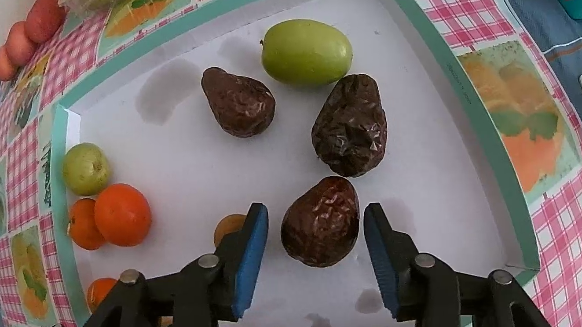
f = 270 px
**Question:** For a robot that picked up the tray at (445, 185), which way would it carry it to reach the large dark avocado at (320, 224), left or right in the frame?
[A] left
[B] right
**Answer:** A

**Question:** In terms of width, is the large dark avocado larger than 8 centimetres?
[A] No
[B] Yes
**Answer:** A

